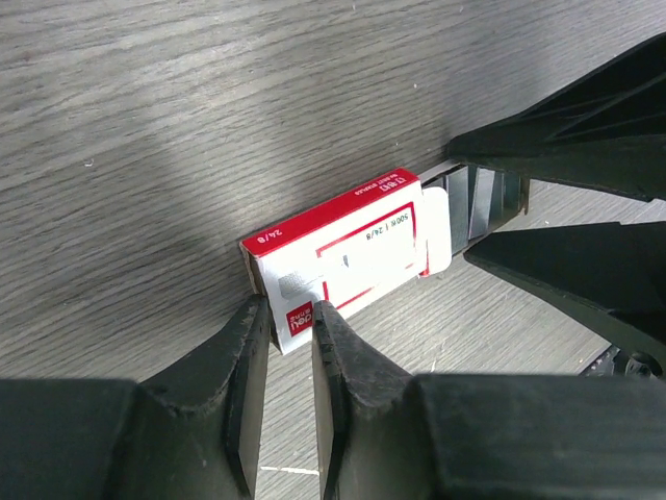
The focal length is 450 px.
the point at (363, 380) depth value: 7.8 centimetres
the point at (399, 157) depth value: 16.9 centimetres
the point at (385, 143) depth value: 16.3 centimetres
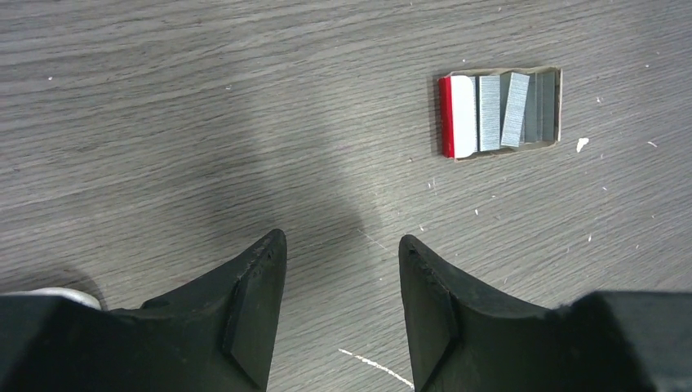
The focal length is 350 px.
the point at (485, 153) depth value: 18.2 centimetres
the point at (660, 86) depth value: 22.5 centimetres
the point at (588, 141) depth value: 21.1 centimetres
